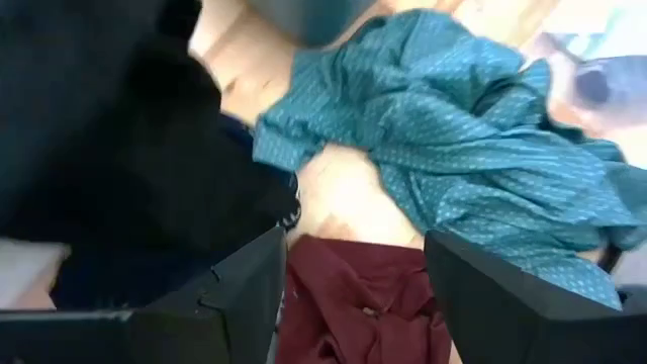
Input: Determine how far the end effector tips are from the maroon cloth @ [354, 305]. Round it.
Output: about 25 cm
